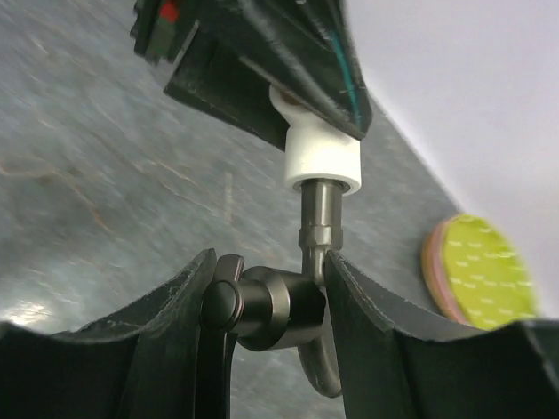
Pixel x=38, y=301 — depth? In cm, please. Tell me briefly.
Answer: Close to 26.8 cm.
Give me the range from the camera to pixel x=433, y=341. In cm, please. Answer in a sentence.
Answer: Its depth is about 4.7 cm.
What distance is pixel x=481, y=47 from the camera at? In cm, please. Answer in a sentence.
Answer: The depth is 52.8 cm.
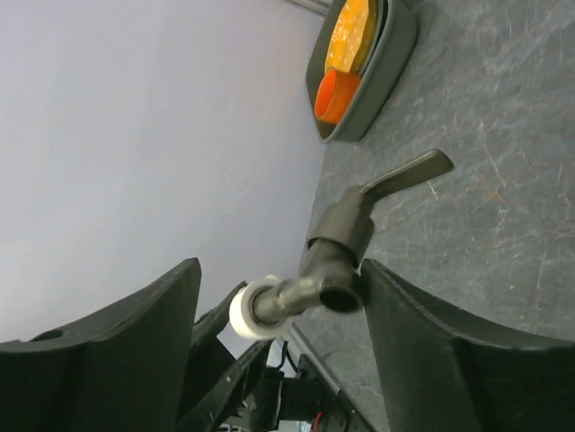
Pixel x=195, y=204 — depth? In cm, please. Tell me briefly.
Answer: Close to 79.2 cm.
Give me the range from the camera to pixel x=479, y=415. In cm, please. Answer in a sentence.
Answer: Its depth is about 6.5 cm.
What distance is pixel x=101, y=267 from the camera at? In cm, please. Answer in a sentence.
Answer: The depth is 74.8 cm.
